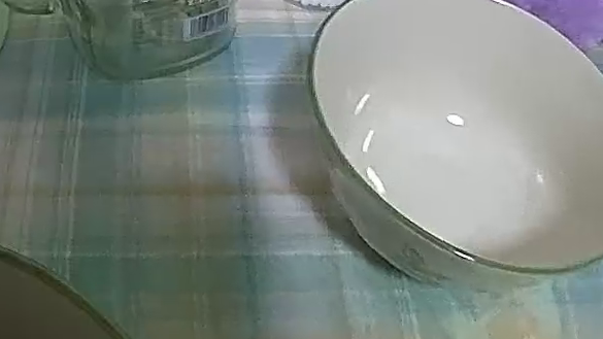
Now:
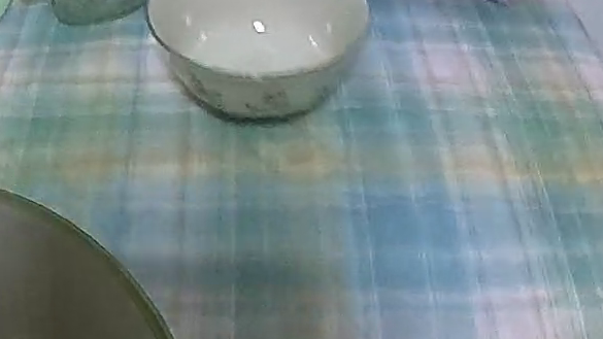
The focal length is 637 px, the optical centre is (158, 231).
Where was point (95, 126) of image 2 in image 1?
[187, 285]
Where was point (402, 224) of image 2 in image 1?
out of view
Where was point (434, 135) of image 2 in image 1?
out of view
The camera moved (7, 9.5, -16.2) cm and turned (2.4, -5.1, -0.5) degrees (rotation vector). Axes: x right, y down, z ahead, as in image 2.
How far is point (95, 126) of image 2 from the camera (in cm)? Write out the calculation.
Same point in image 1: (187, 285)
Lens distortion: small
Corrected for the turn = (187, 285) rotated by (-2.4, 5.1, 0.5) degrees = (244, 313)
Shift in y = 313 - 126 = 187 px
Pixels from centre = 313 - 231 = 82 px
Depth = (focal length * move down - pixels from centre * move ahead) / shift = (637 * 9.5 - 82 * (-16.2)) / 187 = (6051.5 - (-1328.4)) / 187 = 7379.9 / 187 = 39.5 cm
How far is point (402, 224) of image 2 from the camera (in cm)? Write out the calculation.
Same point in image 1: out of view, so can't triangulate
Depth ~ 33.1 cm
